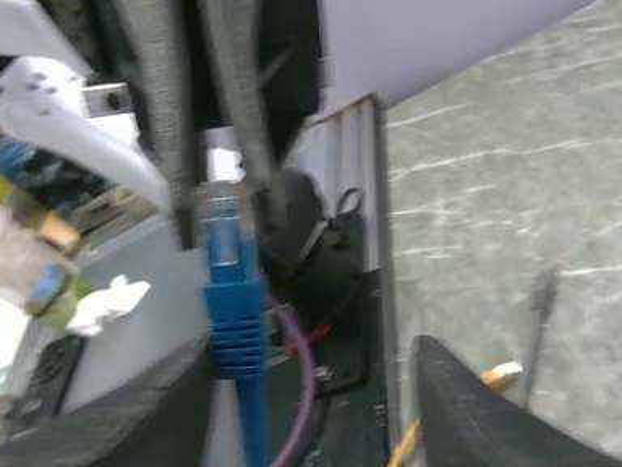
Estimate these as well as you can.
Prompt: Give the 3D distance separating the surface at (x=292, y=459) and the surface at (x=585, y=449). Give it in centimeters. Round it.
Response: 43 cm

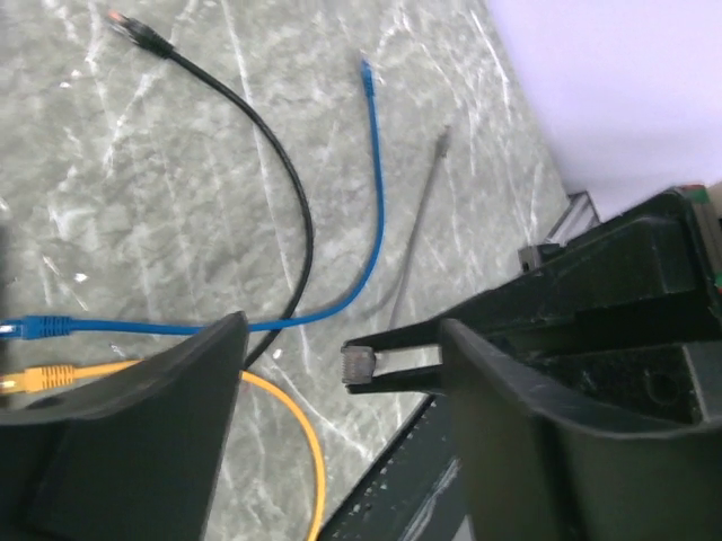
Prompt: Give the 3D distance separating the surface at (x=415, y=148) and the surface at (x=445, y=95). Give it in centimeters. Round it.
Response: 9 cm

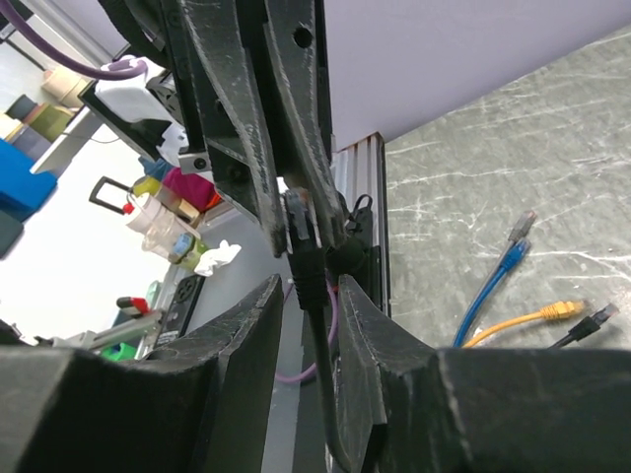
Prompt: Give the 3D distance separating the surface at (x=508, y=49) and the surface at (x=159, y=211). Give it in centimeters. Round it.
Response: 74 cm

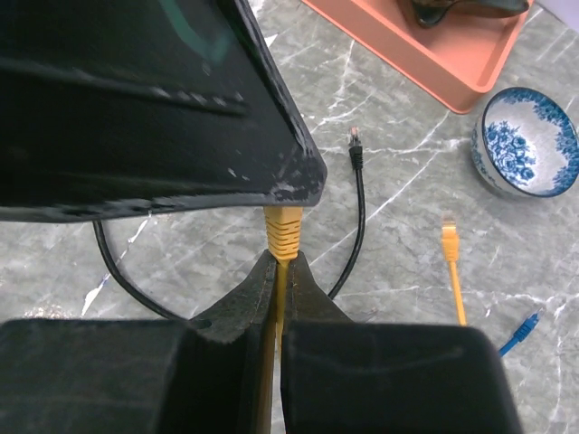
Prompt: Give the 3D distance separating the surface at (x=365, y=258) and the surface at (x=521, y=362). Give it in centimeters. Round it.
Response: 20 cm

